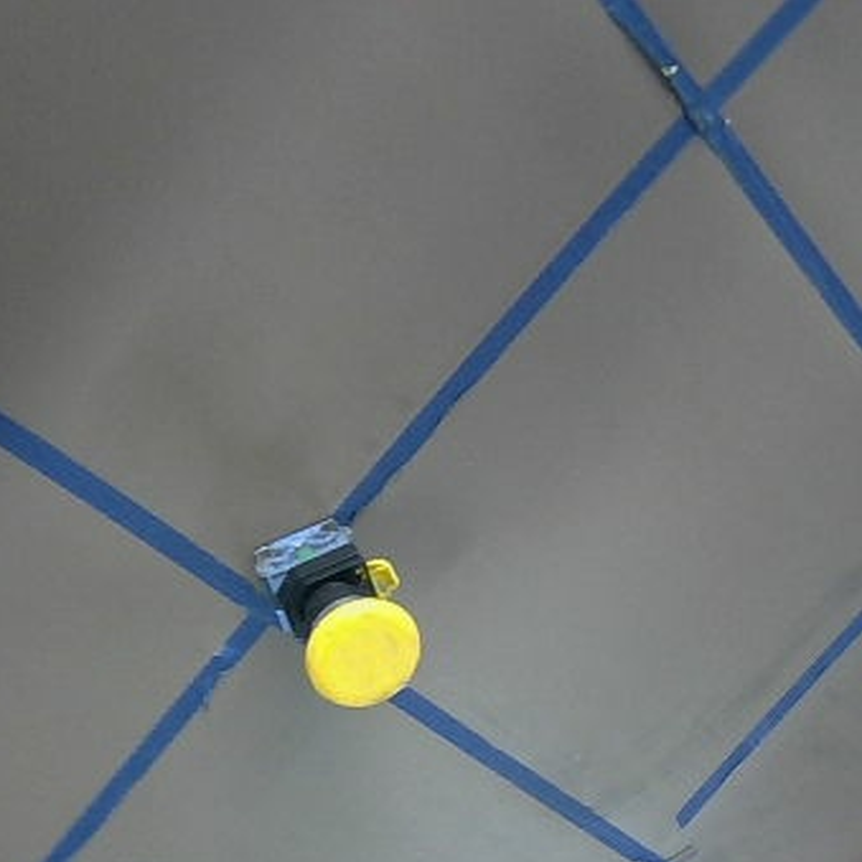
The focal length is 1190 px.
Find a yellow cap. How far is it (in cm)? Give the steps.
Location: (362, 647)
Opposite edges: (306, 652), (420, 652)
Span in the image = 420 - 306 = 114 px
Physical span ≈ 3.7 cm
Distance = focal length · physical span / span in the image = 1190 · 3.7 / 114 = 38.6 cm
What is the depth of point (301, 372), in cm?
41.3
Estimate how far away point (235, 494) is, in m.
0.424
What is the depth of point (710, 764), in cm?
56.5
